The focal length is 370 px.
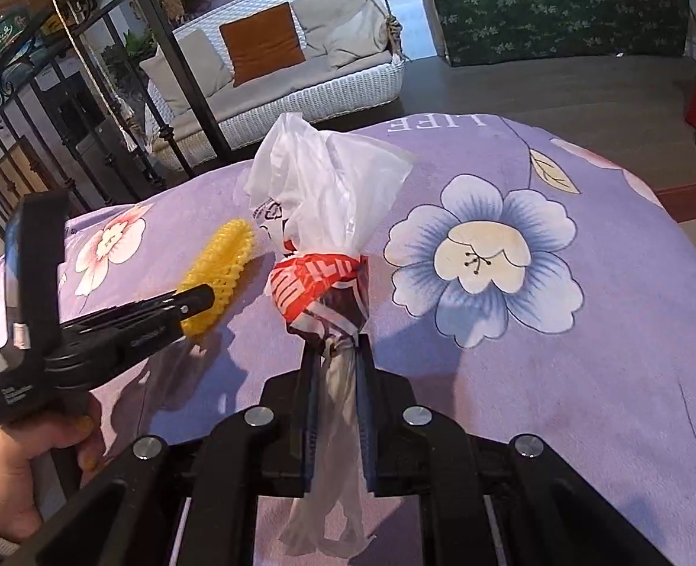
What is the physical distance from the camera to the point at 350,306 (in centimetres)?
11.3

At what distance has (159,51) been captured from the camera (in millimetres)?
1378

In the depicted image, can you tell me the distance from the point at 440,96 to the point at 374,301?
164.4 cm

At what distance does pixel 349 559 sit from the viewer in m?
0.139

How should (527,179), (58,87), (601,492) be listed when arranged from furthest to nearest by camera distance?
(58,87) > (527,179) > (601,492)

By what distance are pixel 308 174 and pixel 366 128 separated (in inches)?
10.32

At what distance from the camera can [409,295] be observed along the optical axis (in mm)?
234

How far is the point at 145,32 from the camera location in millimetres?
1683

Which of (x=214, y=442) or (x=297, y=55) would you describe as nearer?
(x=214, y=442)

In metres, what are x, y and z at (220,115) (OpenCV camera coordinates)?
(-0.493, -0.640, 1.241)

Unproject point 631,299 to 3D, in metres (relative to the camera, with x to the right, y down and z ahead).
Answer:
(0.171, 0.013, 0.171)

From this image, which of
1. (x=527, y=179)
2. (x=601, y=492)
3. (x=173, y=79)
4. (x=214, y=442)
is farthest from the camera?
(x=173, y=79)

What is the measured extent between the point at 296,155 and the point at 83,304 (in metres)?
0.376

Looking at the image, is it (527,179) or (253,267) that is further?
(253,267)

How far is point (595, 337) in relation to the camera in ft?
0.559

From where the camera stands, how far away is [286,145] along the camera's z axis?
137 millimetres

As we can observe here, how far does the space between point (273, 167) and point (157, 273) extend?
0.833ft

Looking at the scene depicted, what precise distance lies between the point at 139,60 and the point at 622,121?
2.691 m

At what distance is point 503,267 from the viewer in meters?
0.218

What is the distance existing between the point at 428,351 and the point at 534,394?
0.068 m

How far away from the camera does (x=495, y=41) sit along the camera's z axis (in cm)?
157.5

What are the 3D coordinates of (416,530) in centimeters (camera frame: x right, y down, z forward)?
(3.3, 11.9, 14.3)

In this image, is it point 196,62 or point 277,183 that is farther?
point 196,62
